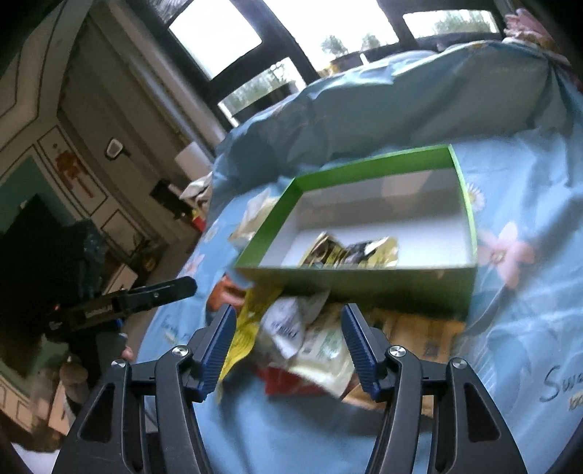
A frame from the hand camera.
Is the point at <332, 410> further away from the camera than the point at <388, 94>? no
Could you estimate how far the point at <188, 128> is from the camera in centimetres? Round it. 116 centimetres
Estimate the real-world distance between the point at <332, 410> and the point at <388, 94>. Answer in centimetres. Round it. 58 centimetres
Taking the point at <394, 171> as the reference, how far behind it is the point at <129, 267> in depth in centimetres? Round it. 158 centimetres
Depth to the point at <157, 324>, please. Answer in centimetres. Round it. 43 centimetres
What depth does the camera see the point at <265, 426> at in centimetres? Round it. 17 centimetres
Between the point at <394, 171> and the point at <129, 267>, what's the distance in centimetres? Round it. 241 centimetres
